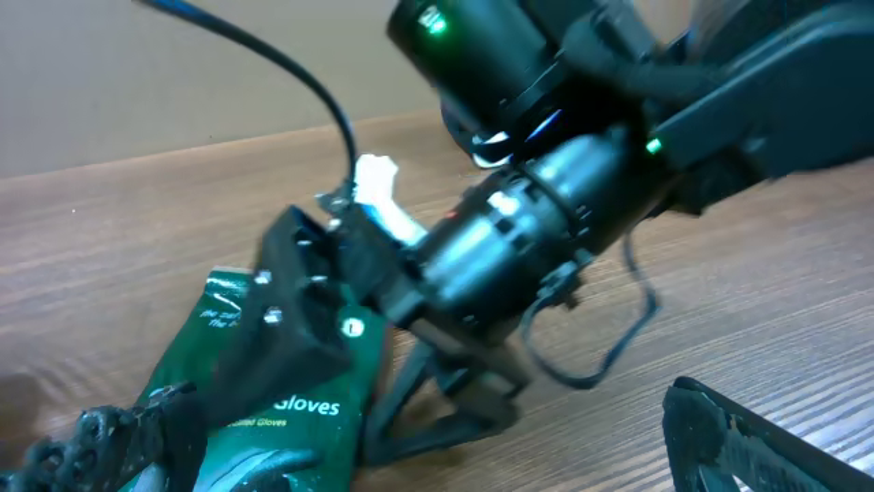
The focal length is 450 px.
Say whether the arm needs to shift left or right to align with the green packet near (310, 421). Answer in a sentence.
=> Measured against the claw, the green packet near (310, 421) lies left.
If the hand keeps moving straight where it points, how far until the fingertips are level with the green packet near (310, 421)? Measure in centimeters. Round it. Answer in a sentence.
=> Only counting the approach direction, the green packet near (310, 421) is forward of the fingertip plane by 10 cm.
Estimate the vertical offset, in the gripper's own frame, from the end-effector axis to the green packet near (310, 421). Measure in centimeters. Round it. Answer in a sentence.
=> Aligning the fingers with the green packet near (310, 421), as seen in the wrist camera, takes a vertical move of 12 cm down.
